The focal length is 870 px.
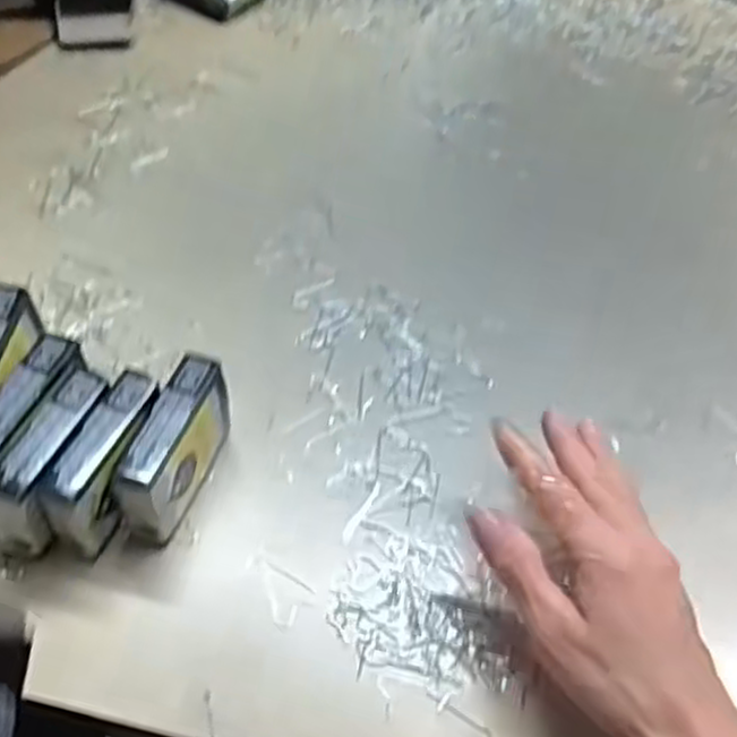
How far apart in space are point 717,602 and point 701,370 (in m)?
0.14

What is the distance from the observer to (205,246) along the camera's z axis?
0.52 metres

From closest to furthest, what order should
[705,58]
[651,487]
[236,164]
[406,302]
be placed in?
[651,487] < [406,302] < [236,164] < [705,58]

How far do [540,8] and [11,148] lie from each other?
0.42 m

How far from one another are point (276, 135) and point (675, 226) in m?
0.26

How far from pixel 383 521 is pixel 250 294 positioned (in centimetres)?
16.3

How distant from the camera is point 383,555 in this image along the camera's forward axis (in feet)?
1.34

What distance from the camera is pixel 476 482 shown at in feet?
1.45

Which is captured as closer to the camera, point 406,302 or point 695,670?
point 695,670

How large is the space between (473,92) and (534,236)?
0.483ft

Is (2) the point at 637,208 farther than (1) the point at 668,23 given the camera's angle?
No

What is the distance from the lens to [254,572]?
1.311ft

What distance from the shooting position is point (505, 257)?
544 millimetres

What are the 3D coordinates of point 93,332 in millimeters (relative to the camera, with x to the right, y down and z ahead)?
(-153, -20, 474)

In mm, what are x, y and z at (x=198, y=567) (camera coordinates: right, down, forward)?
(-80, 94, 398)

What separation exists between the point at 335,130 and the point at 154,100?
0.416 feet

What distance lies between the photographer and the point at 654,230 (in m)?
0.56

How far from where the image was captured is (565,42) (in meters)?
0.69

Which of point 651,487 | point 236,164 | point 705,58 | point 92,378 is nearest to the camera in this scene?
point 92,378

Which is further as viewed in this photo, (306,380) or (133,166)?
(133,166)

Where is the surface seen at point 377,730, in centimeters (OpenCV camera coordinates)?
(0.4, 15.4, 36.0)

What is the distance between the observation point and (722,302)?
52.7 centimetres

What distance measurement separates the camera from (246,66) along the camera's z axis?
0.64 meters
